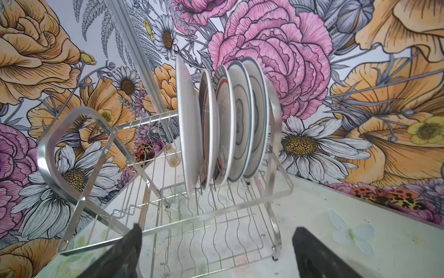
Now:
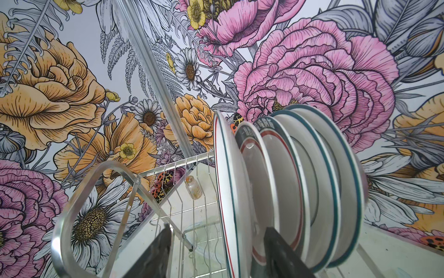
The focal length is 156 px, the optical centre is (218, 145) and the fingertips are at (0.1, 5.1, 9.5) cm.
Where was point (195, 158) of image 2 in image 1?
[168, 114]
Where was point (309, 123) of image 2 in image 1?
[245, 69]
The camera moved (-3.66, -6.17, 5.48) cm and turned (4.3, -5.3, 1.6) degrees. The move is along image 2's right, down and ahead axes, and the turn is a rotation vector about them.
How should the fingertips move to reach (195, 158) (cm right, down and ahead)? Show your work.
Same point in image 1: (168, 114)
Lens distortion: small, but non-square pixels can throw off triangulation
Depth by eye ≈ 32.5 cm
Right of the camera = (x - centre x) * depth / focal length = (195 - 218) * 32.5 / 156 = -4.8 cm
Down from the camera = (y - centre y) * depth / focal length = (158 - 145) * 32.5 / 156 = 2.7 cm
From the fingertips = (right, down, depth) - fingertips = (-4.8, 2.7, 32.5) - (0.1, 5.1, 9.5) = (-4.9, -2.4, 23.0) cm
Would closing now pinch that exact spot? no
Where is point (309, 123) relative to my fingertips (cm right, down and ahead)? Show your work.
Same point in image 1: (245, 69)
Lens distortion: small
Without the rotation = (245, 69) rotated by (-4.3, 5.3, -1.6) degrees = (257, 81)
Disparity in x = 257 - 309 = -52 px
Pixels from centre = 257 - 218 = 39 px
Depth = (focal length * move right - pixels from centre * move ahead) / disparity = (156 * (-3.66) - 39 * 5.48) / (-52) = (-570.96 - 213.72) / (-52) = -784.68 / (-52) = 15.1 cm
Right of the camera ≈ 8.9 cm
Down from the camera ≈ -2.0 cm
From the fingertips = (right, down, depth) - fingertips = (8.9, -2.0, 15.1) - (0.1, 5.1, 9.5) = (8.8, -7.1, 5.6) cm
Would closing now pinch that exact spot? no
